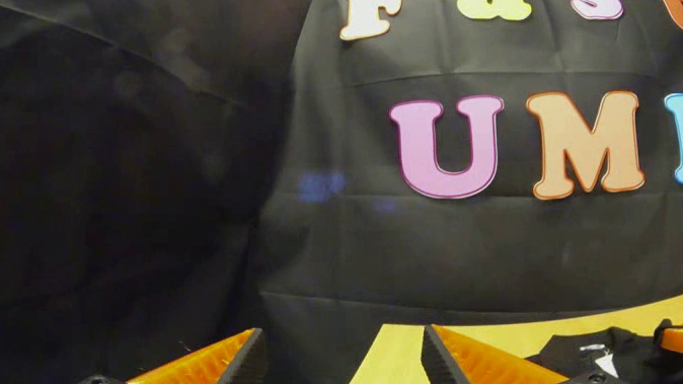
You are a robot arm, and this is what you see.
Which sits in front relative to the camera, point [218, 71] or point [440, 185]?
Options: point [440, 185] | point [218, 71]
point [218, 71]
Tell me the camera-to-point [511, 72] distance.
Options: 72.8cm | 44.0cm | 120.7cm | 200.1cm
72.8cm
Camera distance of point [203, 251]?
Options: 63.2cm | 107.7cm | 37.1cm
63.2cm
